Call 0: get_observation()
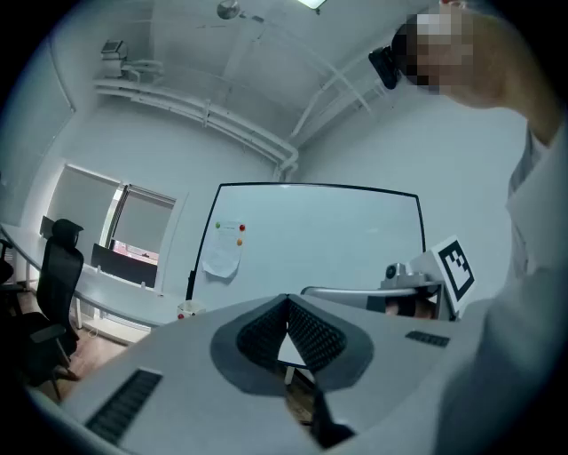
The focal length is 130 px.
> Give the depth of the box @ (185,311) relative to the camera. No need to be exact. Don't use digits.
five hundred nineteen millimetres
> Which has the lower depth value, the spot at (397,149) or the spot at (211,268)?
the spot at (211,268)
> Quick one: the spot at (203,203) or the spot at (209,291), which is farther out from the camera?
the spot at (203,203)
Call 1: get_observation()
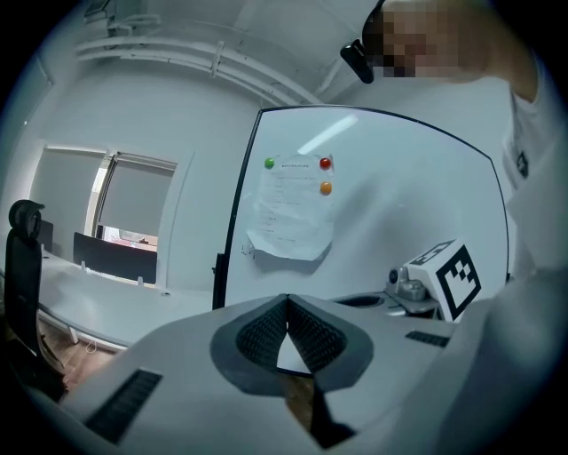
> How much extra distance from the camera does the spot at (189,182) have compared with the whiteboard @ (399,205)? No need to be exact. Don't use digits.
six hundred twenty-eight millimetres
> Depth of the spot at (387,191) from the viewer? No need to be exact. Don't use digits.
two hundred ninety-seven millimetres
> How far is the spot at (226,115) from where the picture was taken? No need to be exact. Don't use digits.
one thousand seventy-five millimetres
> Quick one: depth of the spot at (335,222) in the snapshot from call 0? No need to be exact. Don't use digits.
six hundred two millimetres
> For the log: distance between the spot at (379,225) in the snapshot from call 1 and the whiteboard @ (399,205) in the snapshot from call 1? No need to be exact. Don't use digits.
eighty-five millimetres
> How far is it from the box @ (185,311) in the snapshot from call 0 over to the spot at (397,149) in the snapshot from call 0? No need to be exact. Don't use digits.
one thousand nine hundred fifty-three millimetres
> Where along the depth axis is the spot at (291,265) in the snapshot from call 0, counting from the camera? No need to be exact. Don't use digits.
five hundred eighty-one millimetres
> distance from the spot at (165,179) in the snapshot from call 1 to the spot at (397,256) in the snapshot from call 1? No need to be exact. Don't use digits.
one thousand five hundred sixty millimetres
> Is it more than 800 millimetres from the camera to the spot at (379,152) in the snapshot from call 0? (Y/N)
Y
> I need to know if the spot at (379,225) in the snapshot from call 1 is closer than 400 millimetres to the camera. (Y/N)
Y
